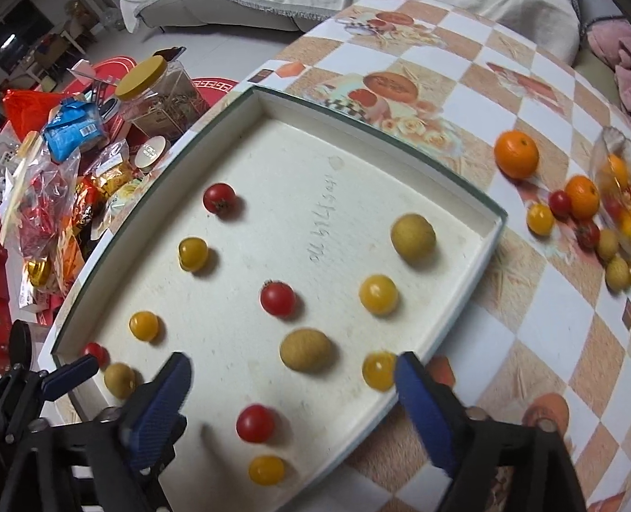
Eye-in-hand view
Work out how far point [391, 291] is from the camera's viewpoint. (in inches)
5.7 inches.

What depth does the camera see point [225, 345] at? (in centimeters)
16.6 centimeters.

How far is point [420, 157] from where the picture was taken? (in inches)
6.2 inches.

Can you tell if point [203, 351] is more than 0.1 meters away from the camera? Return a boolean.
True

